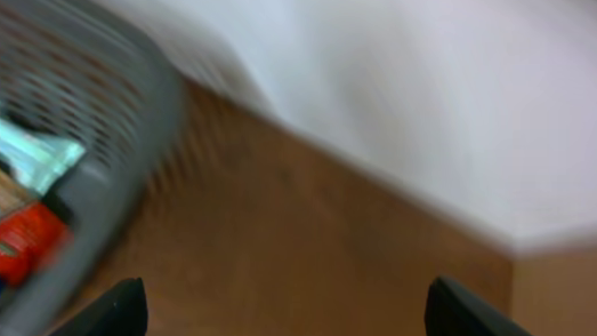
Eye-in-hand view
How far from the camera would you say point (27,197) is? I'd say 0.376 metres.
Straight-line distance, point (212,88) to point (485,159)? About 0.427 metres.
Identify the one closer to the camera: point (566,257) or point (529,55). Point (529,55) is nearer.
